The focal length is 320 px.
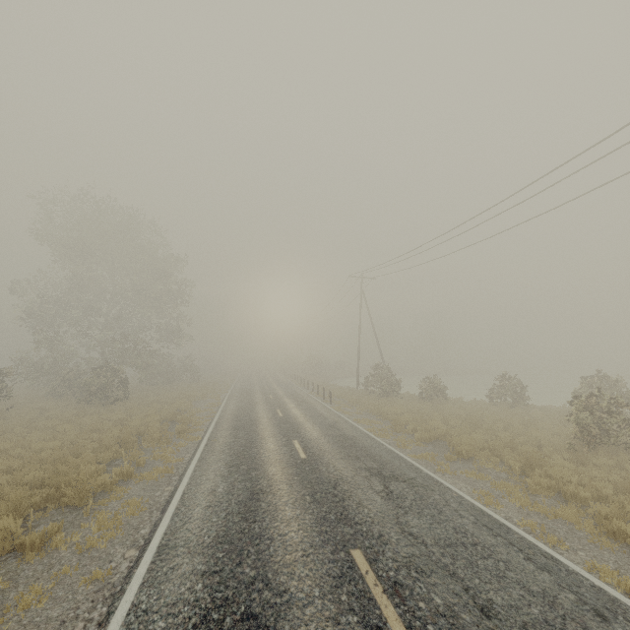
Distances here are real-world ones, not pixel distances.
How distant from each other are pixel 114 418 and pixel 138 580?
1459 cm

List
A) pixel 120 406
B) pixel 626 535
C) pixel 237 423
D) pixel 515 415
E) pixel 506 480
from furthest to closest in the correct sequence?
pixel 120 406
pixel 515 415
pixel 237 423
pixel 506 480
pixel 626 535

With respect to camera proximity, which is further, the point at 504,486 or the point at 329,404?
the point at 329,404

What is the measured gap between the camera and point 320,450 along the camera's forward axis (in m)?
11.6

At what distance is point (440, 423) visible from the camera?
15.0 meters

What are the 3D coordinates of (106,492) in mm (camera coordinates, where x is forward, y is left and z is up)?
(8641, 5711, -4874)

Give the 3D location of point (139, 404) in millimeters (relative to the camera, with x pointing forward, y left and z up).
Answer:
(21656, 12080, -6125)

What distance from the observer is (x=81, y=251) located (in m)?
28.6

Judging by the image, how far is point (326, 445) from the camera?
12.2 m

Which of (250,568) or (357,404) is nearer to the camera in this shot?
(250,568)

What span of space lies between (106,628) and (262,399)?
67.6 ft

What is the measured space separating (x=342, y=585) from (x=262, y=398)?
829 inches

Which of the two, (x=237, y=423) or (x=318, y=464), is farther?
(x=237, y=423)

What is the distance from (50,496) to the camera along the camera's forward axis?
795 centimetres

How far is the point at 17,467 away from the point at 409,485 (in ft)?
39.8

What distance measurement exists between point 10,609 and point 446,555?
6.91 meters

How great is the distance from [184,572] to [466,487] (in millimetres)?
7528

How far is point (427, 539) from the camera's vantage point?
6023 millimetres

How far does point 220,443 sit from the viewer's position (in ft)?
41.6

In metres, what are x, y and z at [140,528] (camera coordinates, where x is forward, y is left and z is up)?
(6.86, 3.80, -4.64)

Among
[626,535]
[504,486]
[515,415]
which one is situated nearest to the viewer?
[626,535]

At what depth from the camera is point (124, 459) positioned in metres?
11.0
